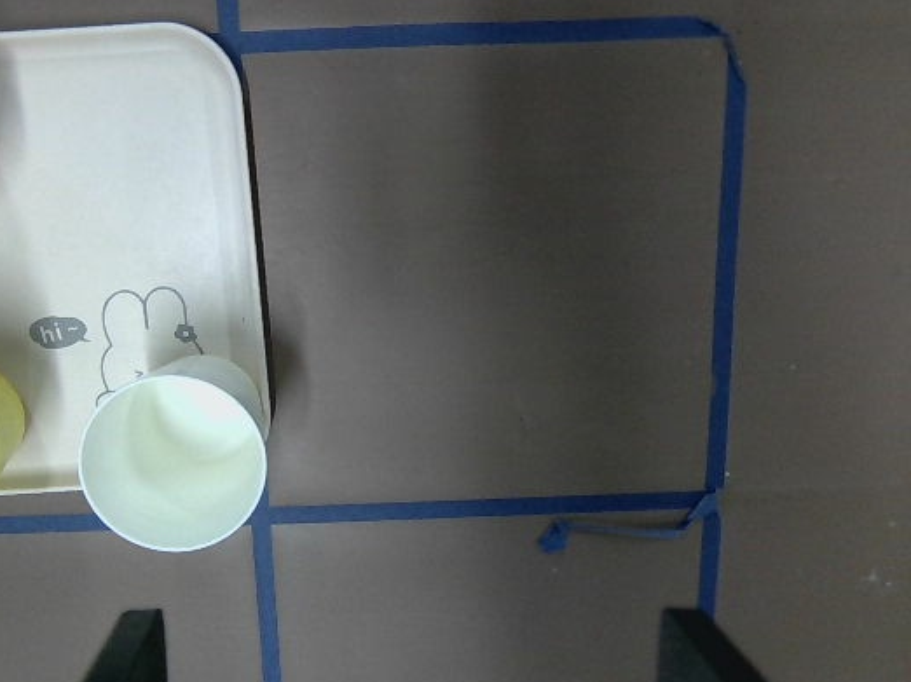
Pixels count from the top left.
In the camera image, which side of the white cup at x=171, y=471, left or right, is the one farther from the gripper?
A: right
B: left
B
In photo terms, if a rope tied to the white cup is pulled rightwards, does the white cup move toward the centre or away from the centre?
A: away from the centre
B: toward the centre
B
Nudging the tray at x=95, y=262 so it sits further from the image's vertical centre line means moving it which way, left or right?
A: left
B: right
A
